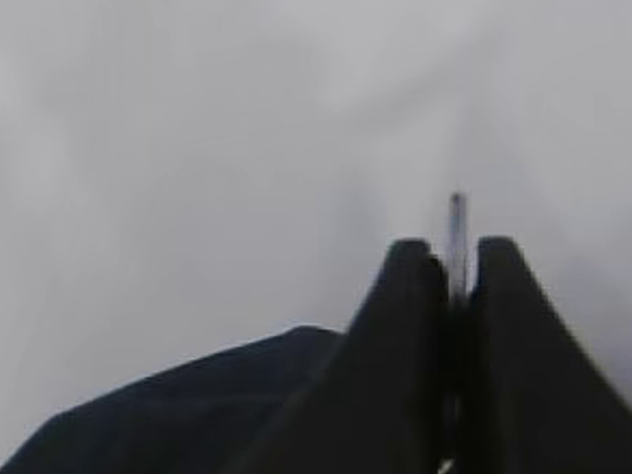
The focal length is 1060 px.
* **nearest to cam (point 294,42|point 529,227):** point 529,227
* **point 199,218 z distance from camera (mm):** 389
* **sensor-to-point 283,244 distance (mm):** 370
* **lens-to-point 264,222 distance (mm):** 376
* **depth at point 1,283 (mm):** 422
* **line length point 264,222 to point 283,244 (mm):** 12
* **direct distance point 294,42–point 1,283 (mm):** 141
